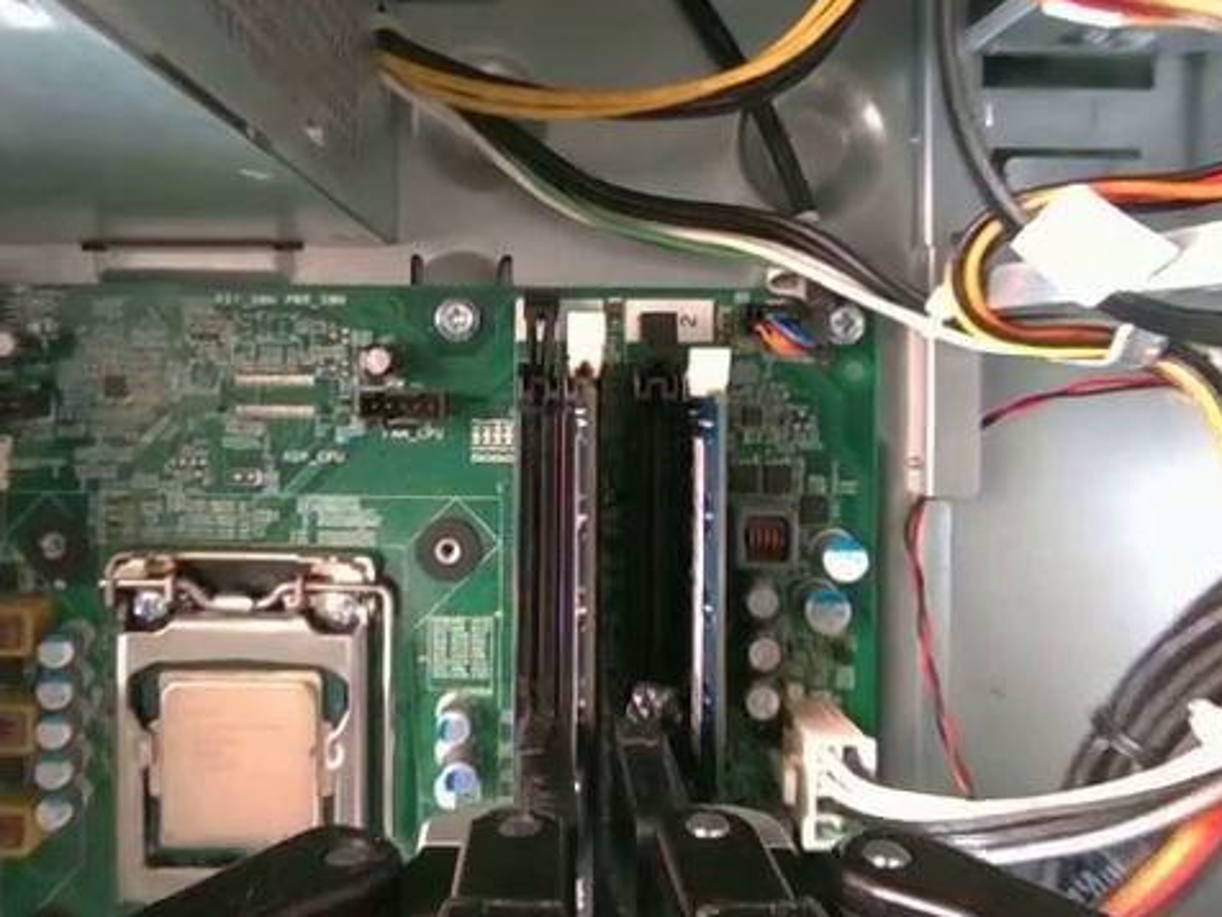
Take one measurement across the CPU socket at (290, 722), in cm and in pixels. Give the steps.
Real span ≈ 5.0 cm
Edge pixels: (117, 729), (391, 719)
Span in pixels = √((391 − 117)² + (729 − 719)²) = 274 px
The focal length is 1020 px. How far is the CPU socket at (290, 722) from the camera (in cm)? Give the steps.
Depth = focal length × real span ÷ span in pixels = 1020 × 5.0 ÷ 274 = 18.6 cm
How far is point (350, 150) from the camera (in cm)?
15.4
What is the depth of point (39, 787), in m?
0.189
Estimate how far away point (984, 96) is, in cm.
19.5
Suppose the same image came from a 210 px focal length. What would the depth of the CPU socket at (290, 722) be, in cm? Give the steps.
Depth = focal length × real span ÷ span in pixels = 210 × 5.0 ÷ 274 = 3.8 cm
